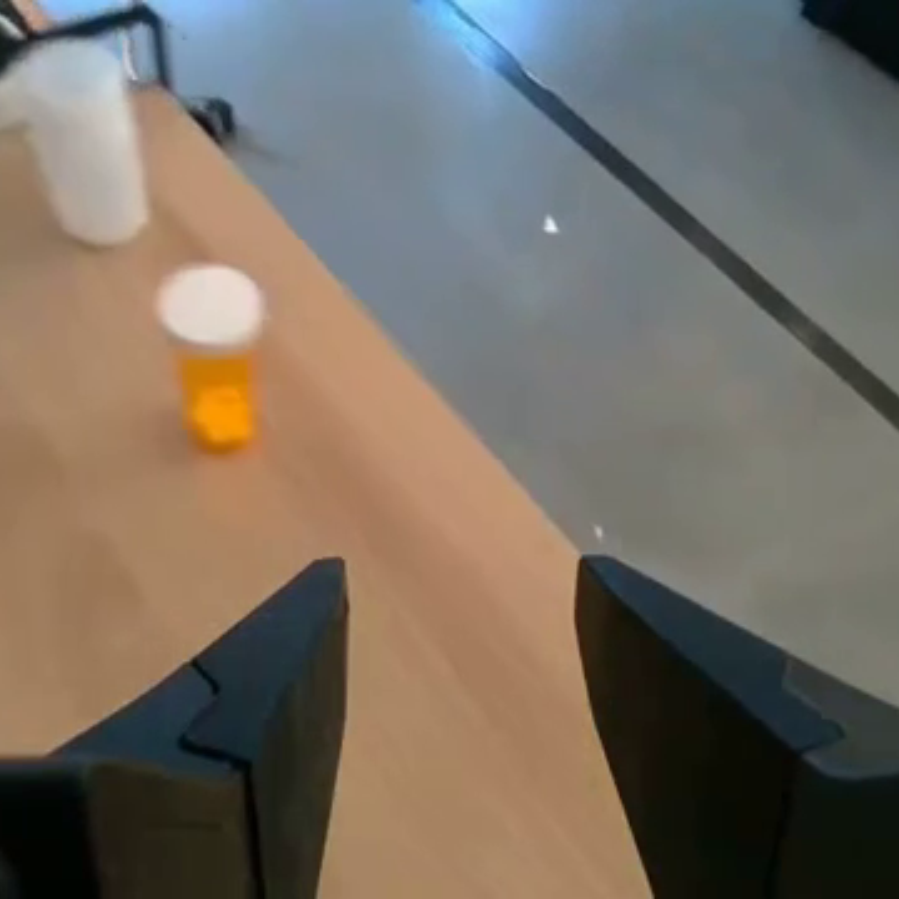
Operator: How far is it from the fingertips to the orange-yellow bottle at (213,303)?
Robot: About 13.1 cm from the orange-yellow bottle at (213,303).
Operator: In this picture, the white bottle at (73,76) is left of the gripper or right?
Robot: Should be left.
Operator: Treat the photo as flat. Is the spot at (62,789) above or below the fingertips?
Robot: The spot at (62,789) appears below the fingertips in the photo.
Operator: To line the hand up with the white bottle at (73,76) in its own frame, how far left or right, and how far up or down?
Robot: Go 11.2 cm left and 7.8 cm up.
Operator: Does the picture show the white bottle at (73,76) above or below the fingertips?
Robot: The white bottle at (73,76) appears above the fingertips in the picture.
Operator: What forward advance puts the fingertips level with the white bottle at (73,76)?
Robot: Roughly 17.9 cm ahead of the tips.
